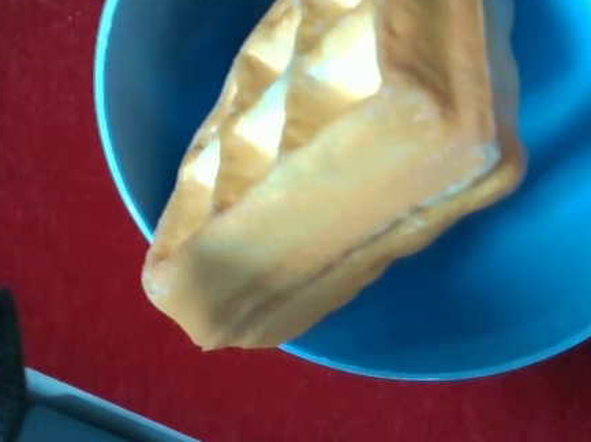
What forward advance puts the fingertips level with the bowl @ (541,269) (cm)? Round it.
around 6cm

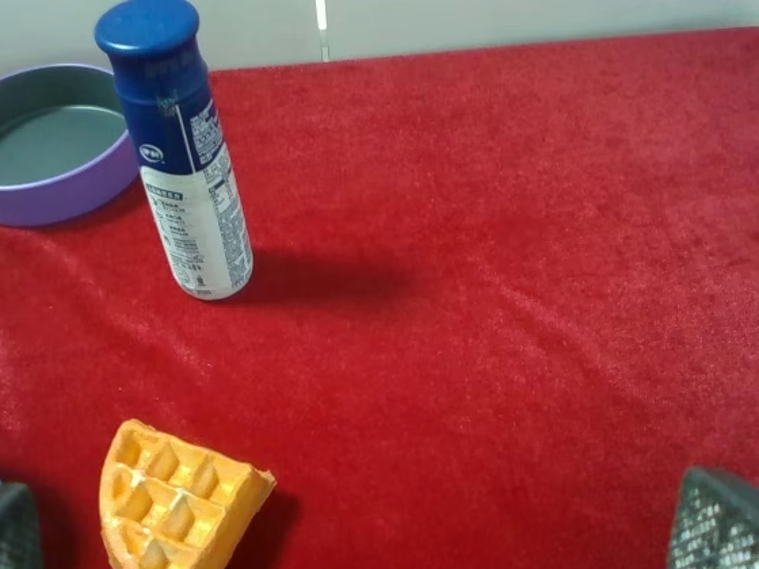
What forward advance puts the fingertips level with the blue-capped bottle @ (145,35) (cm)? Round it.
around 30cm

